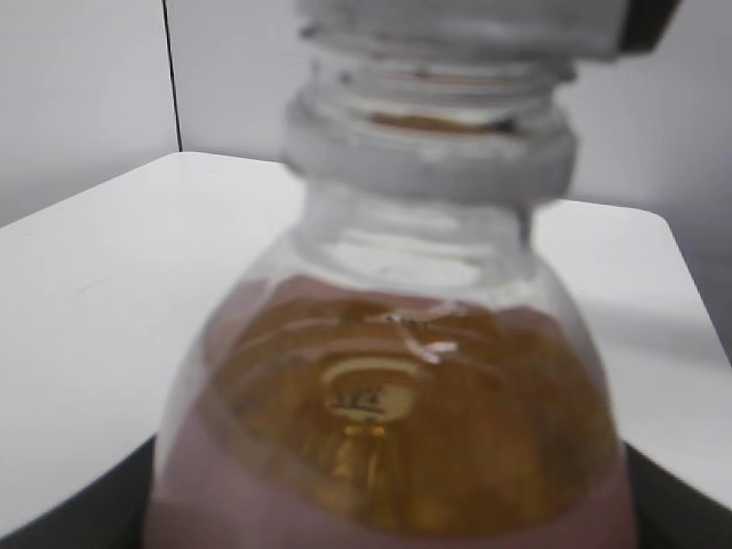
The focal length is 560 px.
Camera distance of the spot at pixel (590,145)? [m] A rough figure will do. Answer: 0.60 meters.
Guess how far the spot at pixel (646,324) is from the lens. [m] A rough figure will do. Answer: 0.40 meters.
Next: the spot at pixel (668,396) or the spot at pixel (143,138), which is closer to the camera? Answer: The spot at pixel (668,396).
